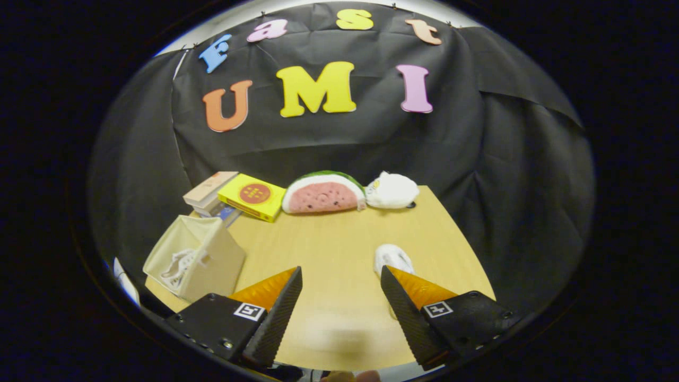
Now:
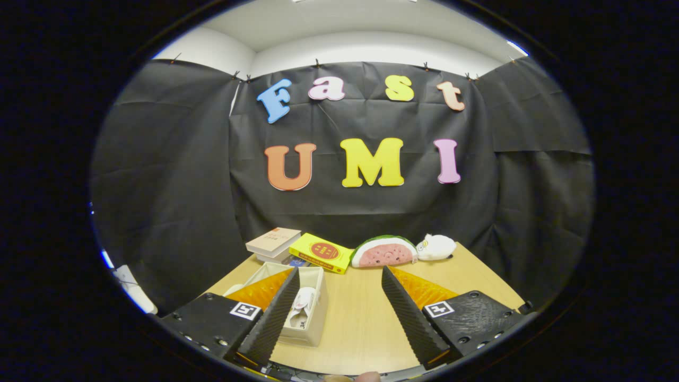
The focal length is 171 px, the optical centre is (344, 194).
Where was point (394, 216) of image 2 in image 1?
[345, 147]
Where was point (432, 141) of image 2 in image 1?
[394, 67]
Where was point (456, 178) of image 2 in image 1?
[426, 108]
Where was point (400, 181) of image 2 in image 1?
[351, 107]
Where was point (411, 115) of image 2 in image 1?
[368, 42]
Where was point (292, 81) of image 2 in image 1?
[233, 34]
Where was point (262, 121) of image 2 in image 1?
[202, 74]
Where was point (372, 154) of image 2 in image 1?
[314, 79]
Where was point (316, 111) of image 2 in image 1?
[254, 51]
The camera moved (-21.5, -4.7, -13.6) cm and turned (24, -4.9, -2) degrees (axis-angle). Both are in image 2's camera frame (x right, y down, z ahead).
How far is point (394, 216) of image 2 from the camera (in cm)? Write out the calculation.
Same point in image 1: (345, 147)
Lens distortion: too large to triangulate
Depth by eye ~ 92.3 cm
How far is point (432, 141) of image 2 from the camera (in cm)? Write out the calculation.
Same point in image 1: (394, 67)
Lens distortion: too large to triangulate
Depth by eye ~ 87.2 cm
